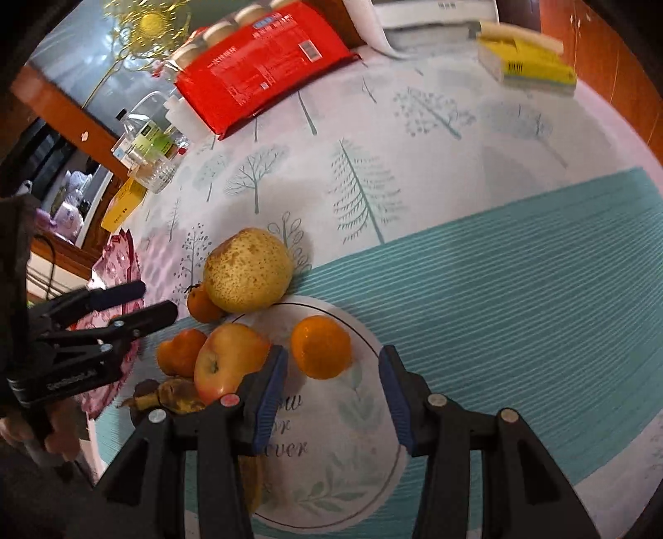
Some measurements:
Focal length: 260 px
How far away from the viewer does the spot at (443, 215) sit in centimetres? It's roughly 17.9cm from the lens.
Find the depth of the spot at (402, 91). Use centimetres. Its depth is about 25.3cm.
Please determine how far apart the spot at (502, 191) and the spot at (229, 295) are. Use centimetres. Looks like 22.9cm.
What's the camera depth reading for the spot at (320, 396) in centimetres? Close to 16.7cm.
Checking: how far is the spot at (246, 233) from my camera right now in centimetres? About 17.2cm.
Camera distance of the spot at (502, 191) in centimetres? About 16.5cm.
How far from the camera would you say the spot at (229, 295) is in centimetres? I'd estimate 16.8cm.
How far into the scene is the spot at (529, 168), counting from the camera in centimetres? I'd estimate 16.0cm.
